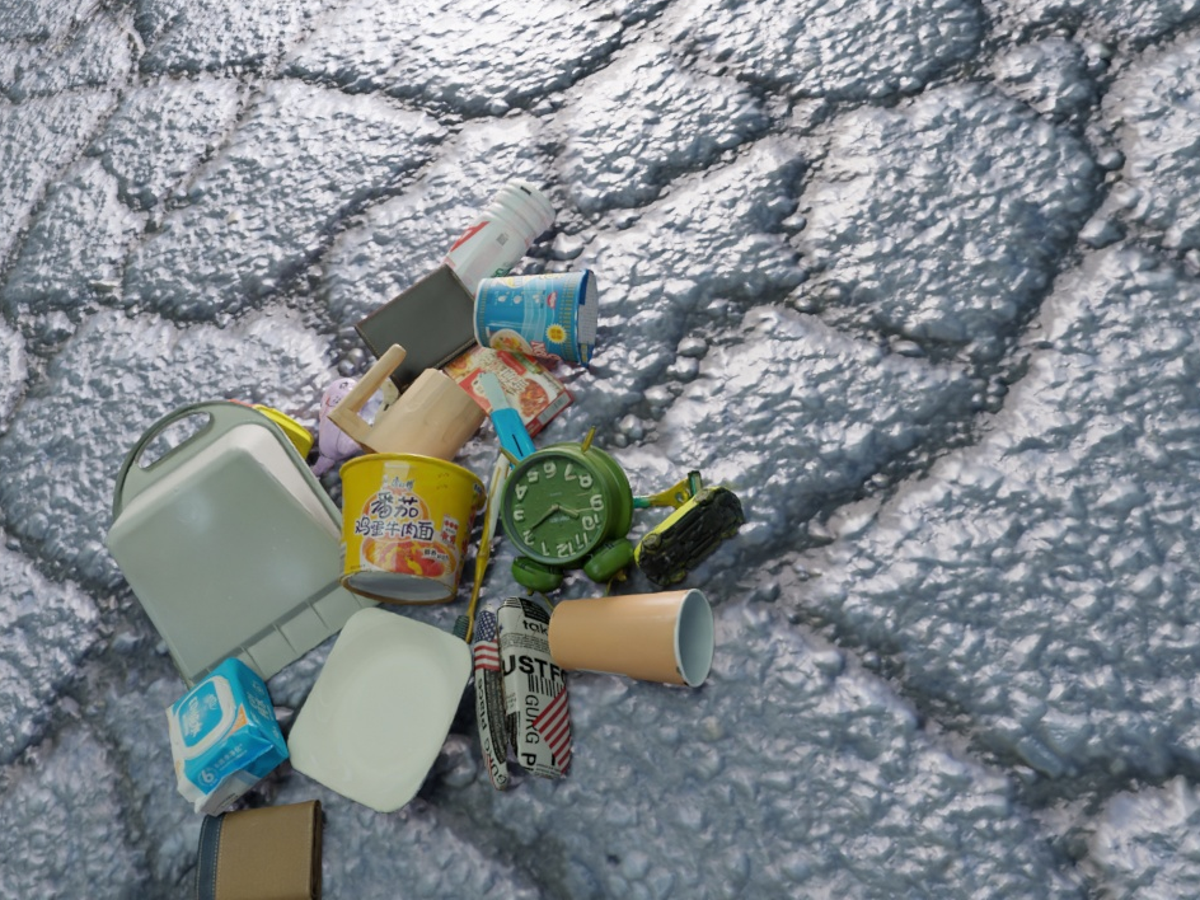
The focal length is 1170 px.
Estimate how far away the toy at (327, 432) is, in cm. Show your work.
Endpoints: (338, 378), (327, 472)
True size ≈ 10.3 cm
Apparent size = √((338 − 327)² + (472 − 378)²) = 95 px
Distance = focal length × true size / apparent size = 1170 × 10.3 / 95 = 126.9 cm
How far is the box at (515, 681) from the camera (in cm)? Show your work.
Endpoints: (508, 598), (535, 775)
True size ≈ 15.3 cm
Apparent size = √((535 − 508)² + (775 − 598)²) = 179 px
Distance = focal length × true size / apparent size = 1170 × 15.3 / 179 = 100.0 cm
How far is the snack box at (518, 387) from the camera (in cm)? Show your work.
Endpoints: (471, 348), (548, 425)
True size ≈ 11.1 cm
Apparent size = √((548 − 471)² + (425 − 348)²) = 109 px
Distance = focal length × true size / apparent size = 1170 × 11.1 / 109 = 119.1 cm
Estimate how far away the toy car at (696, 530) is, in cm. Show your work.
Endpoints: (645, 575), (736, 495)
True size ≈ 10.5 cm
Apparent size = √((736 − 645)² + (575 − 495)²) = 121 px
Distance = focal length × true size / apparent size = 1170 × 10.5 / 121 = 101.5 cm
